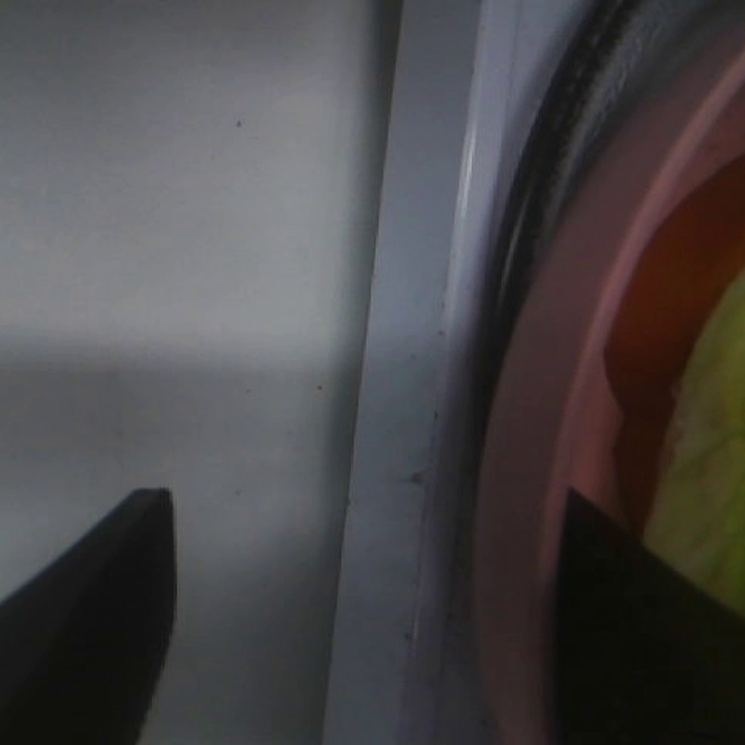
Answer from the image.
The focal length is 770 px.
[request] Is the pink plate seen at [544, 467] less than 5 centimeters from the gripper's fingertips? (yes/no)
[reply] Yes
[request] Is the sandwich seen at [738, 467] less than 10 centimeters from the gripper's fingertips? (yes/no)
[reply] Yes
